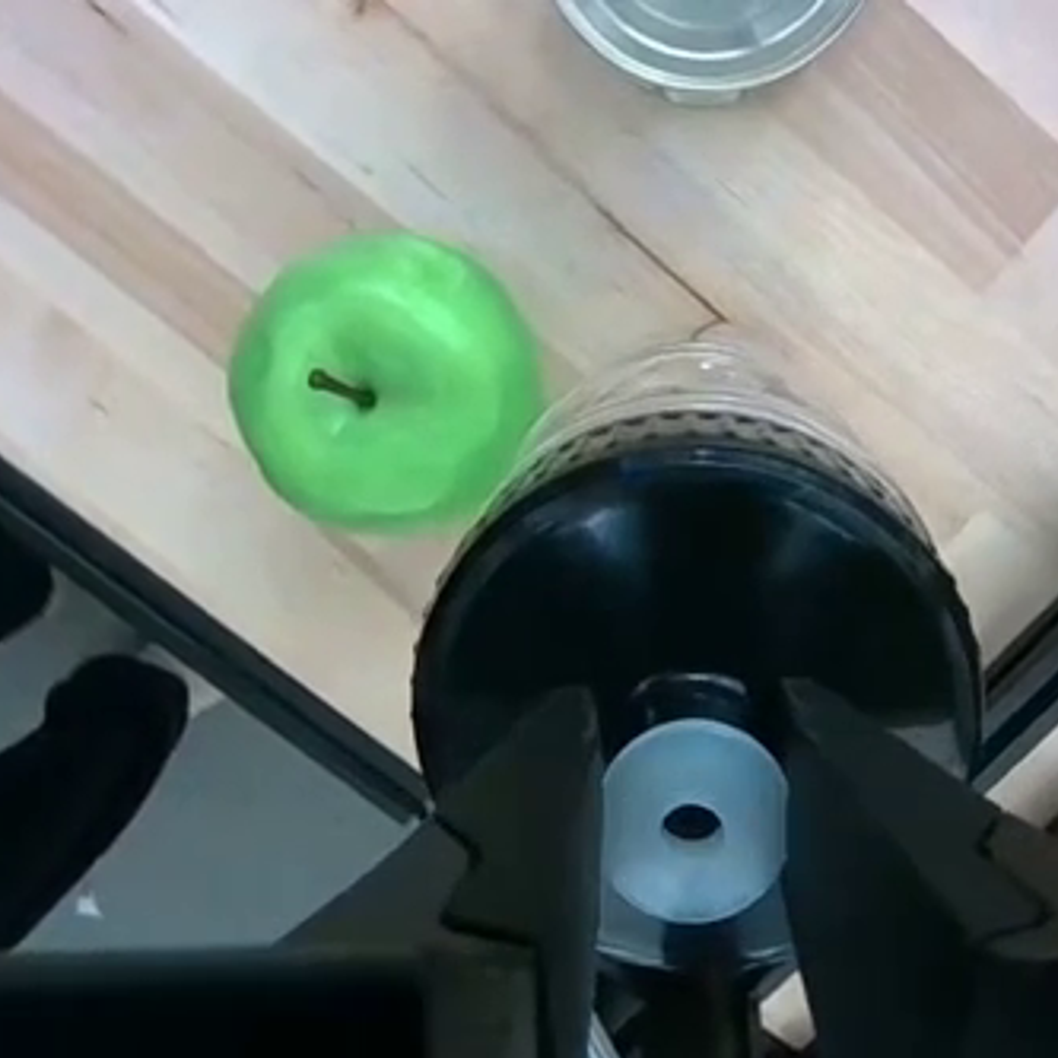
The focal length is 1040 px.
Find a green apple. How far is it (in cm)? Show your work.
Pixel: (382, 354)
Edge pixels: (233, 401), (536, 363)
Apparent size = √((536 - 233)² + (401 - 363)²) = 305 px
Real size ≈ 7.5 cm
Depth = focal length × real size / apparent size = 1040 × 7.5 / 305 = 25.6 cm
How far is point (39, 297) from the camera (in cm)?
31.7
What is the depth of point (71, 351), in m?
0.321
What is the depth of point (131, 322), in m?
0.317
